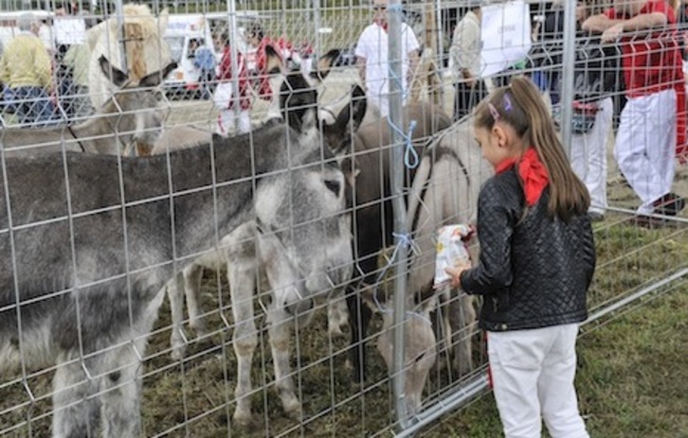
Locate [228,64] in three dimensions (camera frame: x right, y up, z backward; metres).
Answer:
(-1.02, 1.37, -7.15)

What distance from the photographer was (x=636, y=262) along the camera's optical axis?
653 centimetres

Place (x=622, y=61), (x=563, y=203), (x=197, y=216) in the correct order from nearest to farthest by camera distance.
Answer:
(x=563, y=203) → (x=197, y=216) → (x=622, y=61)

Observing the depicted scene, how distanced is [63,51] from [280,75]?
564 centimetres

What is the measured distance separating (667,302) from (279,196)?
330 cm

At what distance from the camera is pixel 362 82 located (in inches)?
155

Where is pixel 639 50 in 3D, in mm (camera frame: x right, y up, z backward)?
(2109, 1205, -5738)

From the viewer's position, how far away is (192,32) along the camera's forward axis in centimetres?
722

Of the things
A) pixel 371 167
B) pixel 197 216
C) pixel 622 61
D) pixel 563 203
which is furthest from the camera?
pixel 622 61

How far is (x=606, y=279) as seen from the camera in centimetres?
619

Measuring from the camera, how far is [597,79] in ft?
20.9

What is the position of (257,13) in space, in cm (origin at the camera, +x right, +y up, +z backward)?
(-62, 147, -573)

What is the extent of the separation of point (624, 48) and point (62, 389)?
15.1 ft

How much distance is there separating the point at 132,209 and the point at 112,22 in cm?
445

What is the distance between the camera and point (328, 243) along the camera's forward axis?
3.96 metres

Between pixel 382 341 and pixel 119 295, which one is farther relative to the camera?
pixel 382 341

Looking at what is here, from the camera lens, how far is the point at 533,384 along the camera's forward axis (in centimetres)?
311

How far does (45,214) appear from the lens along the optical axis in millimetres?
3176

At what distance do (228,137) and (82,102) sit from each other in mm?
3473

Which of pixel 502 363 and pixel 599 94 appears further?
pixel 599 94

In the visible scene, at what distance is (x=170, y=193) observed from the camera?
310 centimetres

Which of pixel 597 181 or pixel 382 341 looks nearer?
pixel 382 341

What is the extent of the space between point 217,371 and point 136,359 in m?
1.74
